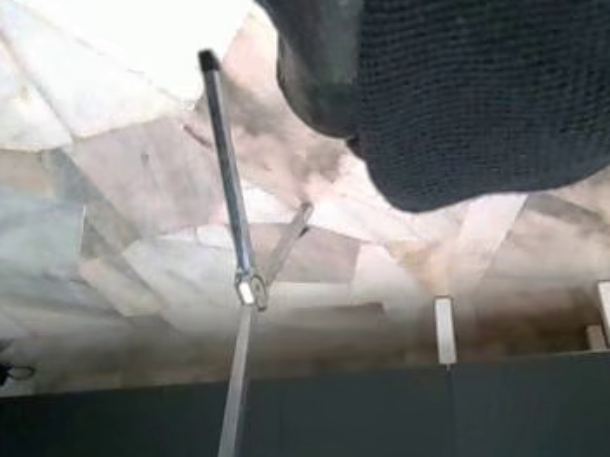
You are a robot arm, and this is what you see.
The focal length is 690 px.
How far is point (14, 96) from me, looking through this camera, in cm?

Approximately 124.5 cm.

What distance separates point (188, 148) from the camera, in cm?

Approximately 134.9 cm.

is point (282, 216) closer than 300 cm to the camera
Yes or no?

Yes.

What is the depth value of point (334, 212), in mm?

Approximately 1477 mm.

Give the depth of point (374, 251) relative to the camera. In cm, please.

Approximately 160.5 cm.

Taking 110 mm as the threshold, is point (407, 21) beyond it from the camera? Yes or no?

No.

